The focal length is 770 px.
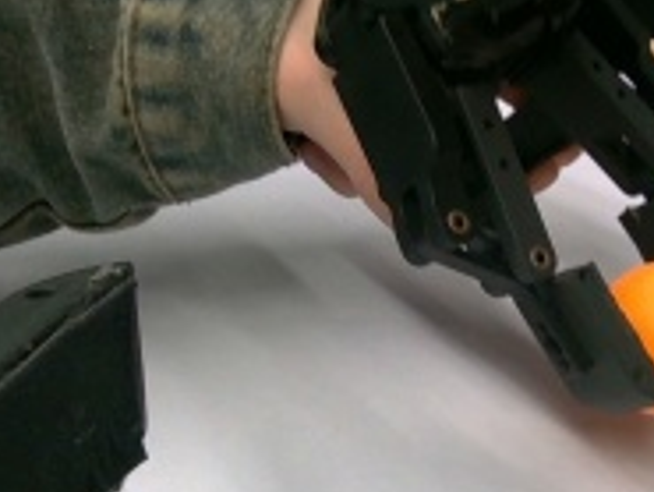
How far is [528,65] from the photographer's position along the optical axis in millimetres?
206

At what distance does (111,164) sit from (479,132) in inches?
4.81

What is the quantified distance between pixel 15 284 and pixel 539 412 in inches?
8.44

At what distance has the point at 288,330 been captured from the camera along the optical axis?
278 millimetres

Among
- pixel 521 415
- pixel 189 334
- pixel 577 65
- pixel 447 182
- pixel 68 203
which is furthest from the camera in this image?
pixel 189 334

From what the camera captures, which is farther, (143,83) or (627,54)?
(143,83)

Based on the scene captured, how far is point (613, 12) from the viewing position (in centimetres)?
20.4

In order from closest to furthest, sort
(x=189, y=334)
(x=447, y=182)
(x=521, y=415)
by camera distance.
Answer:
1. (x=447, y=182)
2. (x=521, y=415)
3. (x=189, y=334)

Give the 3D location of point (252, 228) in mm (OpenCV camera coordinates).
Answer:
(-31, -8, 342)

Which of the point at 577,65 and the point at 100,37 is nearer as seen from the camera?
the point at 577,65

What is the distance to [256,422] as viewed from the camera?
242 mm

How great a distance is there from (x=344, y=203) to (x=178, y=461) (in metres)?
0.15

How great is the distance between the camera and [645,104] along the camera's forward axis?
0.20 m

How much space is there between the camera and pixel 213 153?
0.793 ft

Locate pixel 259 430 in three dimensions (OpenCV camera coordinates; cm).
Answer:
(-1.9, 5.6, 23.9)

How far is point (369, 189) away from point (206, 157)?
0.175ft

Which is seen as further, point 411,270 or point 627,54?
point 411,270

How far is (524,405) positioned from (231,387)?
95mm

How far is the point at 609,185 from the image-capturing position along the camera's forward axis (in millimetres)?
335

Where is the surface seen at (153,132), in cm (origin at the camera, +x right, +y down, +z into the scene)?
(-5.0, -3.4, 23.7)

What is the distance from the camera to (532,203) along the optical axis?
0.17 metres

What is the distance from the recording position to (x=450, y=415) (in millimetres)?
232

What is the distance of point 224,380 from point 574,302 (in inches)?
5.12
